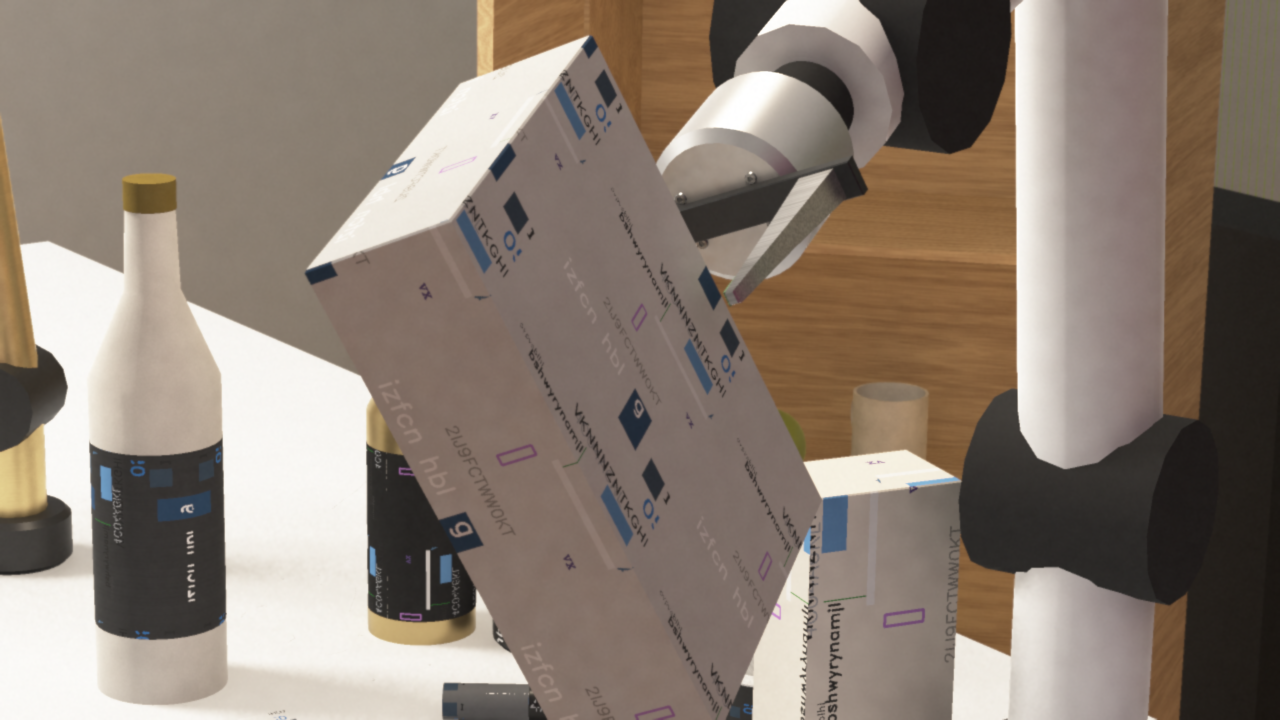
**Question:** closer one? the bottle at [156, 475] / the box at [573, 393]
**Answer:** the box

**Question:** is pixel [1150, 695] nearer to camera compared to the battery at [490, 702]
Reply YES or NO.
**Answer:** NO

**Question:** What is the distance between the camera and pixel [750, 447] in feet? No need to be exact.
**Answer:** 4ft

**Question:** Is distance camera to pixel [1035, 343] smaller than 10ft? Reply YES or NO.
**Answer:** YES

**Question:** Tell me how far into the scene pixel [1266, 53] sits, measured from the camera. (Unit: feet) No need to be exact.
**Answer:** 17ft

